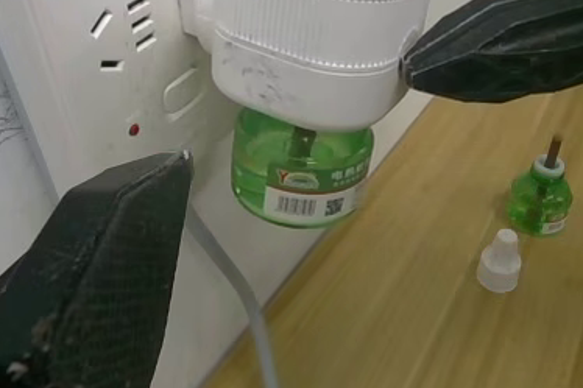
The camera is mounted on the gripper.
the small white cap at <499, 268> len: 3.9 cm.
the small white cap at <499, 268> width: 2.4 cm.
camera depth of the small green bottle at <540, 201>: 41.2 cm.
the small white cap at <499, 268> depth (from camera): 37.2 cm.
